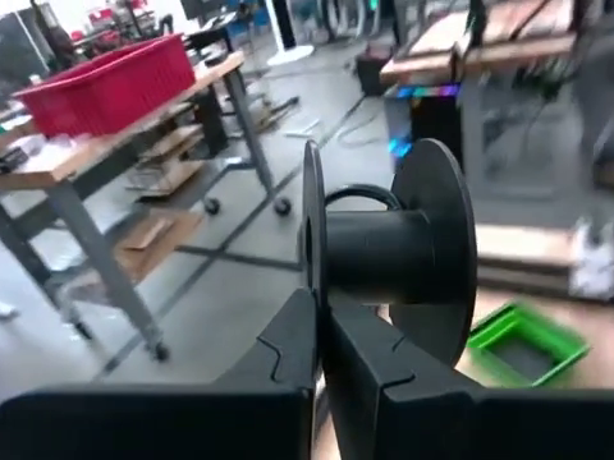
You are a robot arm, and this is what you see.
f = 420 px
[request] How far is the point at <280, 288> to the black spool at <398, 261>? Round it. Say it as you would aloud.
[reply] Six feet.
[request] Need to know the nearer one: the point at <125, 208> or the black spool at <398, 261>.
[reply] The black spool at <398, 261>.
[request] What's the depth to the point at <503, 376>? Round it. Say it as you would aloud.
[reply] Two feet.
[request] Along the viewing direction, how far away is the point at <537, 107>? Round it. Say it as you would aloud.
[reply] Nine feet.
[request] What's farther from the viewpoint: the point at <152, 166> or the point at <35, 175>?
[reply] The point at <152, 166>.
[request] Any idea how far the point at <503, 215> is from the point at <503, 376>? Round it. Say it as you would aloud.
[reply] Six feet.
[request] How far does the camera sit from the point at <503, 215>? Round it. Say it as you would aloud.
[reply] Seven feet.
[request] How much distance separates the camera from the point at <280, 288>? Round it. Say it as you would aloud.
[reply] Seven feet.
